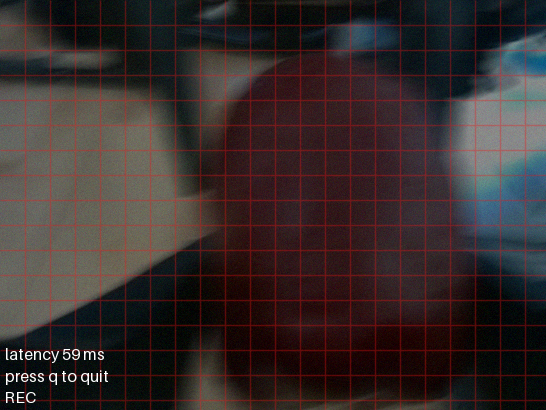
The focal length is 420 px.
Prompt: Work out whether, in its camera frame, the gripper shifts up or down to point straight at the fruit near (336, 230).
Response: Camera frame says up.

